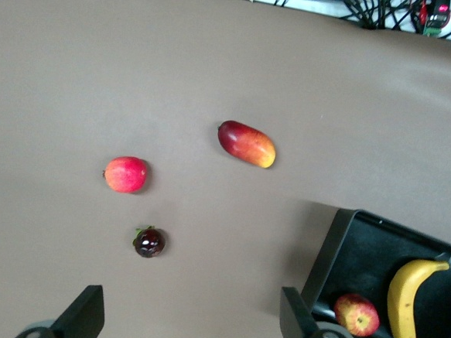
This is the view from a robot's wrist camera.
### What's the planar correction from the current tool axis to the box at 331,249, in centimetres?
23.0 centimetres right / 8.1 centimetres down

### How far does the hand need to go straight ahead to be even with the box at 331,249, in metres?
0.375 metres

